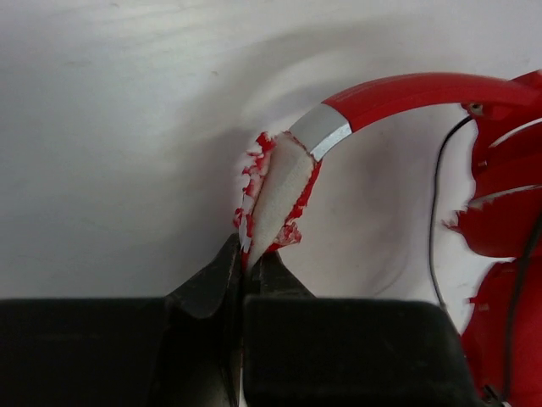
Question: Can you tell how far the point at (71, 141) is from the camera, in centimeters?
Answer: 10 centimeters.

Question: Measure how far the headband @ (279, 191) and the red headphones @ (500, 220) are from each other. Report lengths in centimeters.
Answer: 9 centimeters.

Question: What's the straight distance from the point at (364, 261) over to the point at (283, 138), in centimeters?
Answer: 13 centimeters.

